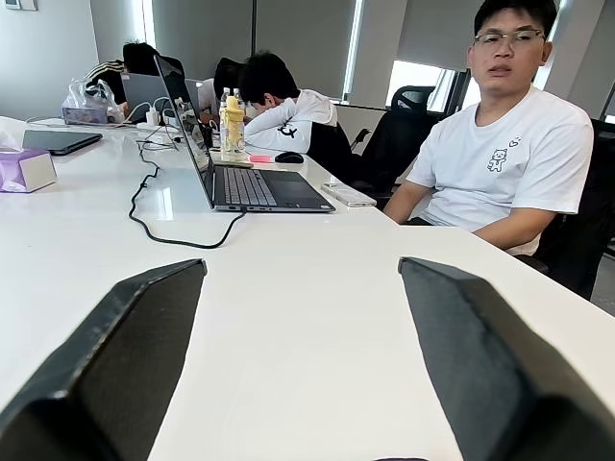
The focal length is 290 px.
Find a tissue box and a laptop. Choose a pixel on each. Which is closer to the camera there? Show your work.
Tissue box: pixel (26, 170), depth ~ 50.1 cm
Laptop: pixel (233, 189), depth ~ 62.8 cm
Depths: 50.1 < 62.8
Answer: tissue box
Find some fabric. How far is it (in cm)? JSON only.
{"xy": [526, 160], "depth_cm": 80.9}
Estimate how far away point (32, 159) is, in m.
0.509
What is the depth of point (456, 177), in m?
0.927
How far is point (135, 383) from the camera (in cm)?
6.2
